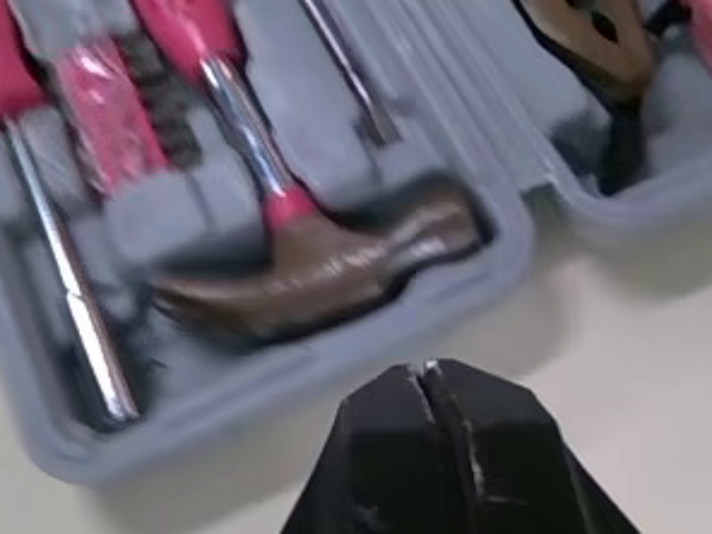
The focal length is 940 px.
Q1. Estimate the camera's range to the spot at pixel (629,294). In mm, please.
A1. Somewhere near 207 mm.

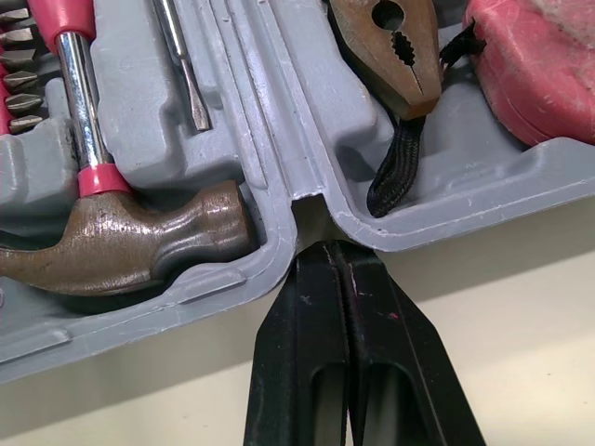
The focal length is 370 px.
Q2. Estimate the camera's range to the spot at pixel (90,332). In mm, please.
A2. Somewhere near 83 mm.

